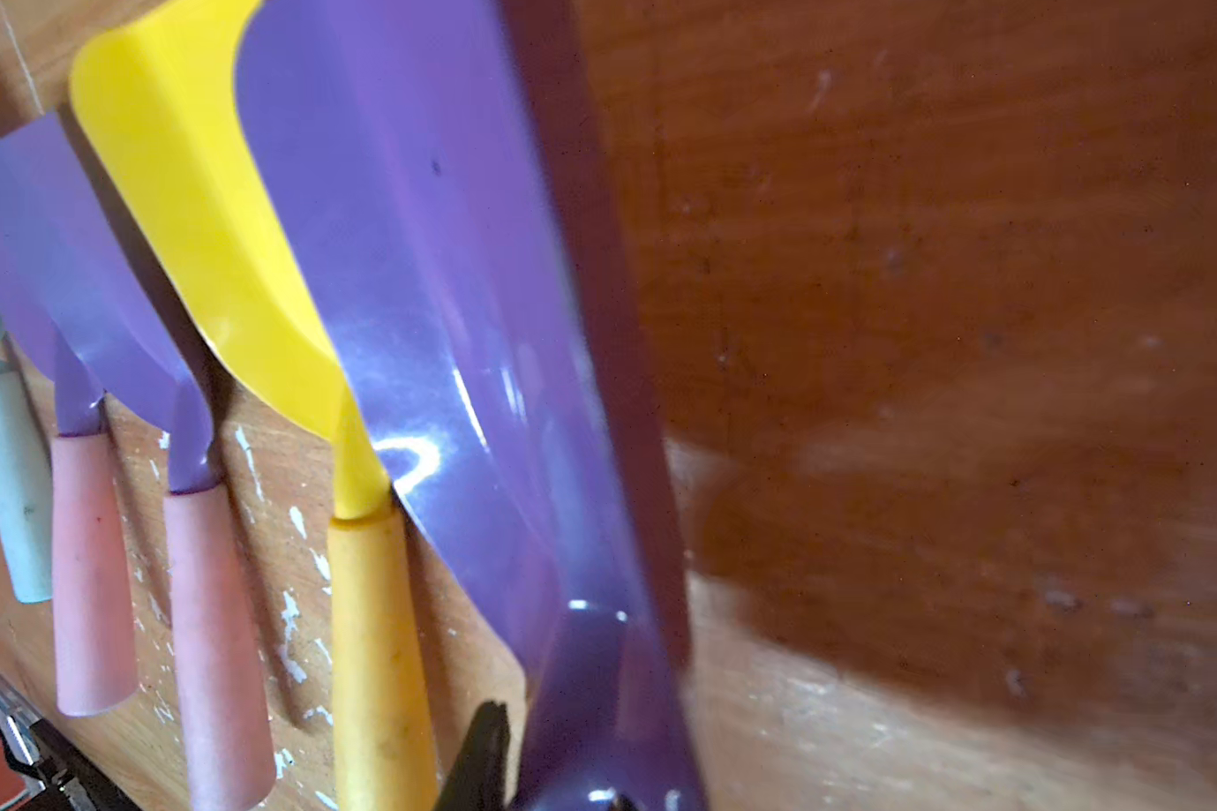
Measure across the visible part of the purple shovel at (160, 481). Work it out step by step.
True size ≈ 19.6 cm
Edge pixels: (21, 129), (275, 772)
Size in the image = sqrt((275 - 21)^2 + (772 - 129)^2) = 691 px
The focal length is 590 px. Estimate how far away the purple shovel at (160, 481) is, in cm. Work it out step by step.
Depth = focal length * true size / size in the image = 590 * 19.6 / 691 = 16.7 cm
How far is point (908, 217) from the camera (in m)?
0.07
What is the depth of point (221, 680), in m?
0.19
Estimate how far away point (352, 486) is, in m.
0.14
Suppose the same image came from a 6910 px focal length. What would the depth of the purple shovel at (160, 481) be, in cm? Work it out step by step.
Depth = focal length * true size / size in the image = 6910 * 19.6 / 691 = 196.0 cm
